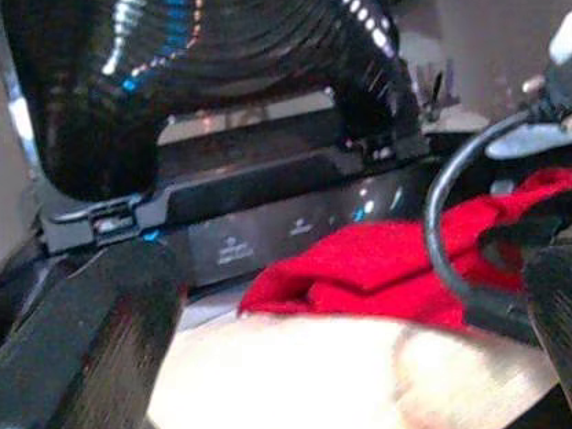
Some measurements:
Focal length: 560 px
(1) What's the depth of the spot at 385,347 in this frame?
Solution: 26.5 cm
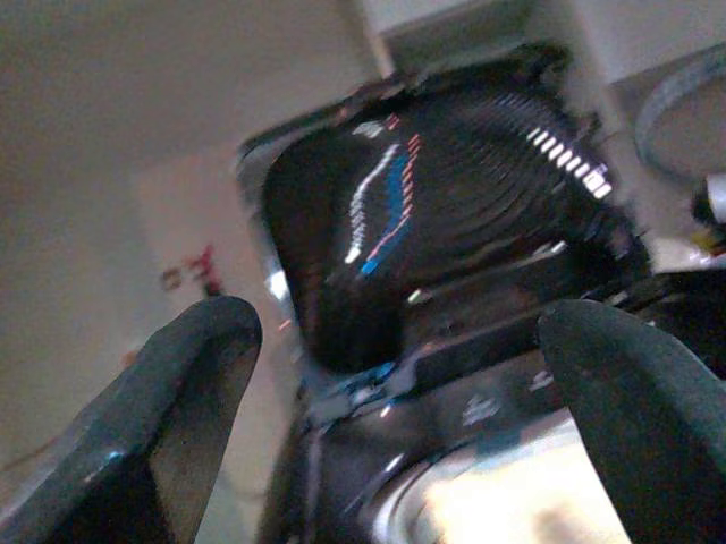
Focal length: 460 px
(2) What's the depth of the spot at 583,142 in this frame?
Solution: 65.0 cm
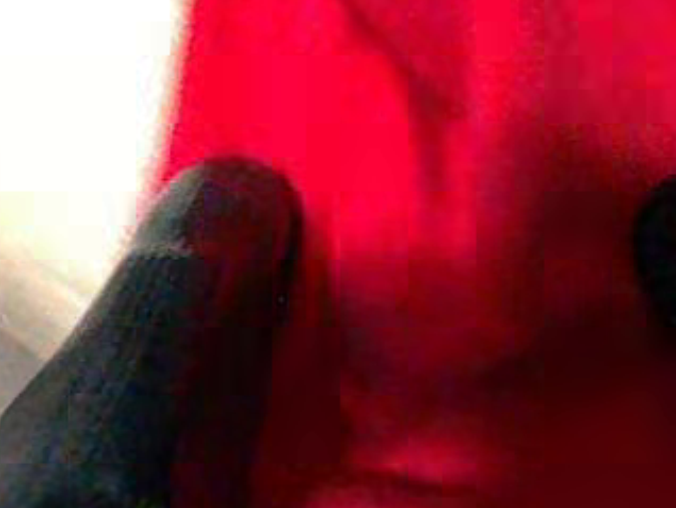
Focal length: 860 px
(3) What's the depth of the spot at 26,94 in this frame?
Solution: 11.8 cm
